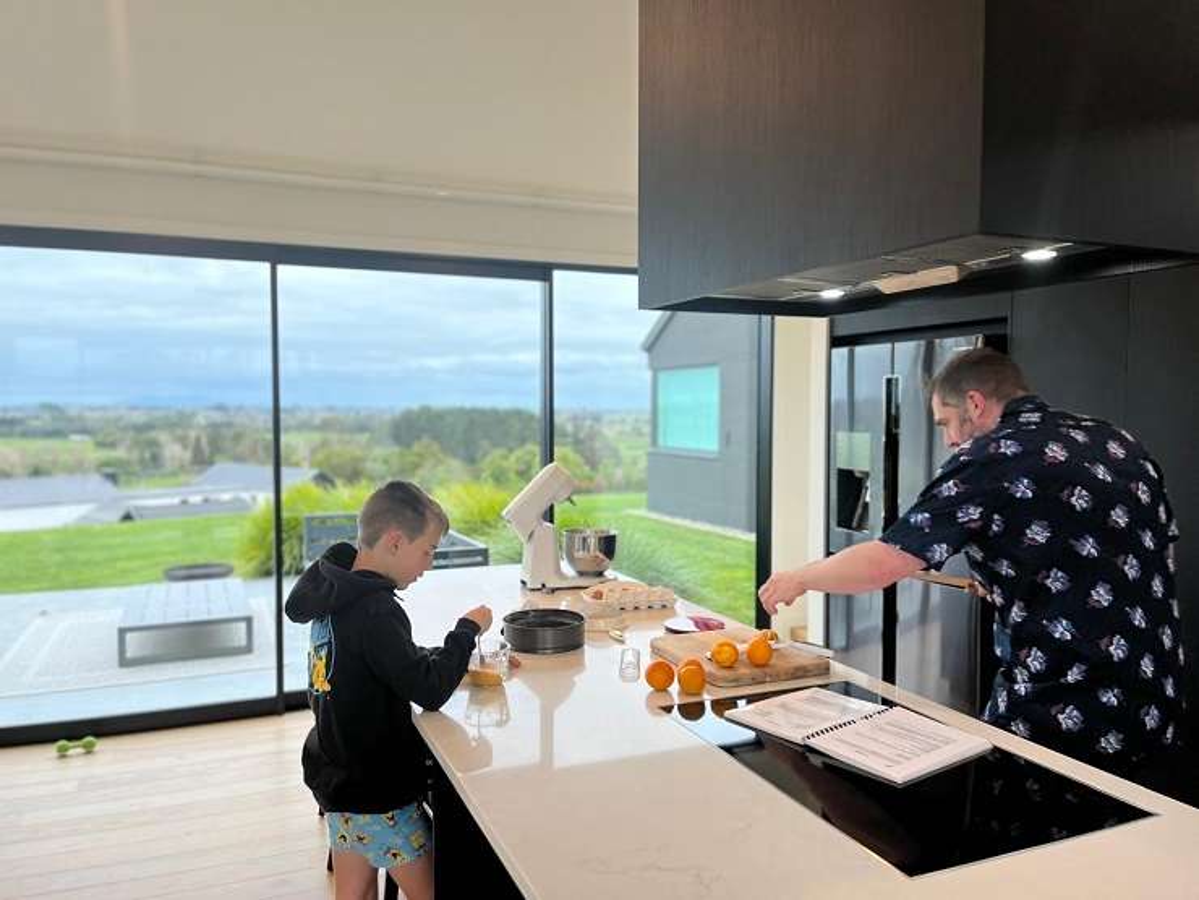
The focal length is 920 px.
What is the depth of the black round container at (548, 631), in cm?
222.5
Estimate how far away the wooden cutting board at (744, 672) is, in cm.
200.4
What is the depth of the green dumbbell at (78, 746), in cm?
392.4
